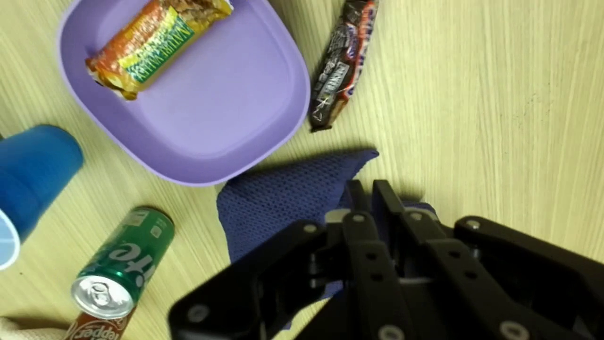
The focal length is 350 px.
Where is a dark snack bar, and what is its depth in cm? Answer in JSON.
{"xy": [342, 66], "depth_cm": 28.9}
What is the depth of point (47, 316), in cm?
48.8
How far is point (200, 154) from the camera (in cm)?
35.0
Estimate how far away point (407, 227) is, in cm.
12.4
